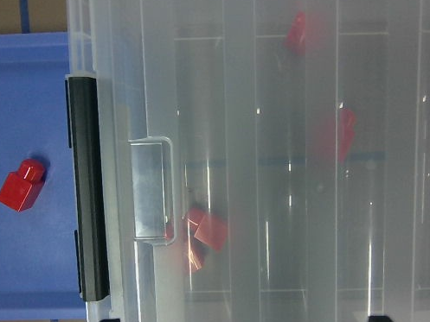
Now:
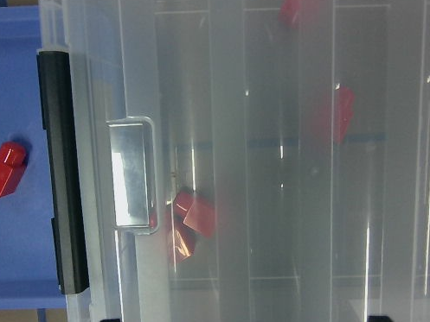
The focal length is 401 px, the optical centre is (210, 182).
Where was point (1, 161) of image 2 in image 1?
[21, 177]
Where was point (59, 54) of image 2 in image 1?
[87, 80]
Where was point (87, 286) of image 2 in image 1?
[108, 293]
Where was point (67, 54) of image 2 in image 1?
[94, 80]
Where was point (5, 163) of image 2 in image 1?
[25, 179]
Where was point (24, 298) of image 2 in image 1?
[39, 309]
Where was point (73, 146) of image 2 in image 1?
[97, 163]
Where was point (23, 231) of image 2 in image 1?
[39, 245]
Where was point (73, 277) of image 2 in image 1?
[95, 285]
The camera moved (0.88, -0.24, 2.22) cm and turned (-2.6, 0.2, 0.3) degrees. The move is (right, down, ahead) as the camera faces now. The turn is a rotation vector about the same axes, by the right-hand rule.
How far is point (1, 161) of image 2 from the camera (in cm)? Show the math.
In image 1: (21, 177)
Lens distortion: small
Corrected for the turn = (21, 177) rotated by (2.6, -0.2, -0.3) degrees = (19, 160)
Disparity in x = 19 - 1 = 18 px
Pixels from centre = 19 - 210 = -191 px
Depth = (focal length * move right - pixels from centre * move ahead) / disparity = (401 * 0.88 - (-191) * 2.22) / 18 = (352.88 - (-424.02)) / 18 = 776.9 / 18 = 43.2 cm
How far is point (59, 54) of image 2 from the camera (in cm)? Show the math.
In image 1: (87, 80)
Lens distortion: small
Corrected for the turn = (87, 80) rotated by (2.6, -0.2, -0.3) degrees = (83, 61)
Disparity in x = 83 - 59 = 24 px
Pixels from centre = 83 - 210 = -127 px
Depth = (focal length * move right - pixels from centre * move ahead) / disparity = (401 * 0.88 - (-127) * 2.22) / 24 = (352.88 - (-281.94)) / 24 = 634.82 / 24 = 26.5 cm
